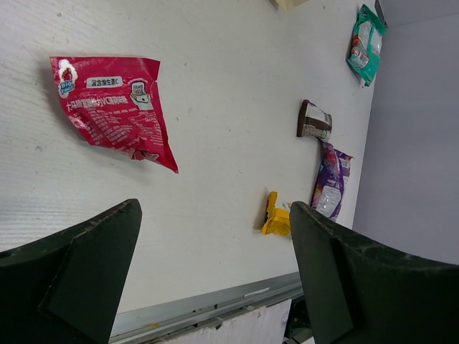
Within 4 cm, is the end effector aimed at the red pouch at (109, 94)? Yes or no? no
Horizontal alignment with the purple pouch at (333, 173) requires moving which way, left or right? right
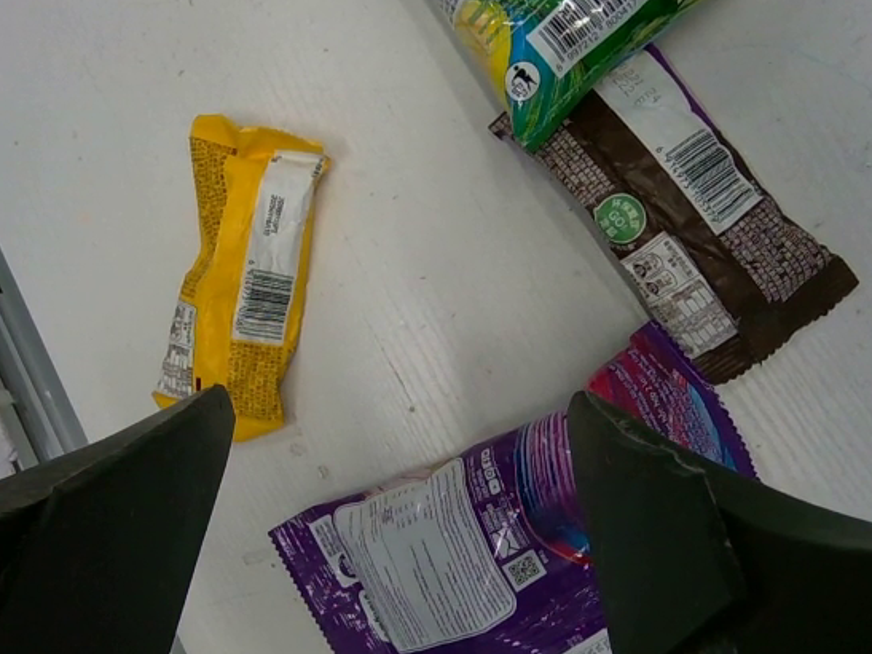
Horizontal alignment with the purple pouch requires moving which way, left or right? right
